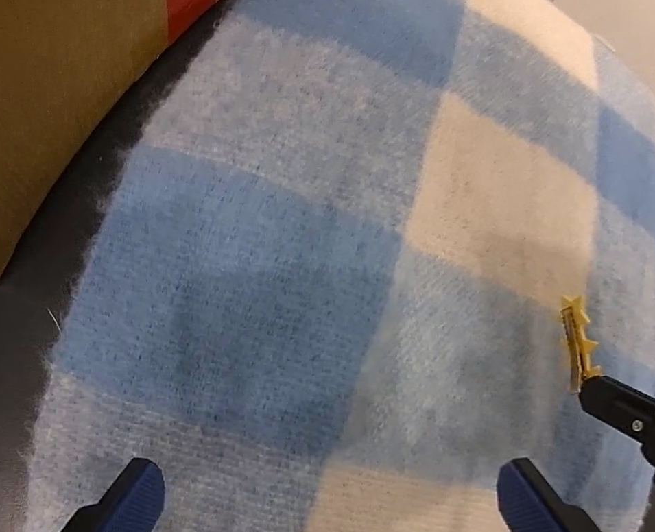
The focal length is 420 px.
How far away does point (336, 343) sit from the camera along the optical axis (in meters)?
0.179

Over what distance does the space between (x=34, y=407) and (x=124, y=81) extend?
0.154 meters

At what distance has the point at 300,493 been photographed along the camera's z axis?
161 mm

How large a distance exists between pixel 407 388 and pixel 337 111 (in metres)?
0.139

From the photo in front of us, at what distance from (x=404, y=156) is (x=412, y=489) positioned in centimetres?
16.3

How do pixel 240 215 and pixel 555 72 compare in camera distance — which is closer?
pixel 240 215

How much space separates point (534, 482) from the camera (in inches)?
3.37

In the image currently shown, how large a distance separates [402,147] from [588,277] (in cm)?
14.1

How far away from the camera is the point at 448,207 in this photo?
209 millimetres

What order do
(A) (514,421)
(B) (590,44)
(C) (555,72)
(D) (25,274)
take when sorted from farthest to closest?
(B) (590,44)
(C) (555,72)
(A) (514,421)
(D) (25,274)

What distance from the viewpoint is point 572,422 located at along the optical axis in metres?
0.205

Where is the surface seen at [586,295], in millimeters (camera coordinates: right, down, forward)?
(159, 12, 225)

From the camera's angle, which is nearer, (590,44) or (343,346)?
(343,346)

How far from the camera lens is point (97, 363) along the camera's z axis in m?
0.152

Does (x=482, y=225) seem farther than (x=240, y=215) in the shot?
Yes

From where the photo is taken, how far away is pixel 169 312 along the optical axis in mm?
165

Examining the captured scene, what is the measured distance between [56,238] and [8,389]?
0.070m

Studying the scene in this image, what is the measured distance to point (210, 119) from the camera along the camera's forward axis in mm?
186

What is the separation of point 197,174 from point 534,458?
0.737 feet

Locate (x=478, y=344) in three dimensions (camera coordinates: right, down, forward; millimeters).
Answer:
(75, 37, 197)

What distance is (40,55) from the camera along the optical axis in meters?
0.107

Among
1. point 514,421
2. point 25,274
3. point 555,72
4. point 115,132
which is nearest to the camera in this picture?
point 25,274

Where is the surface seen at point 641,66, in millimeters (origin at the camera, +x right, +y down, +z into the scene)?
(324, -231, 318)
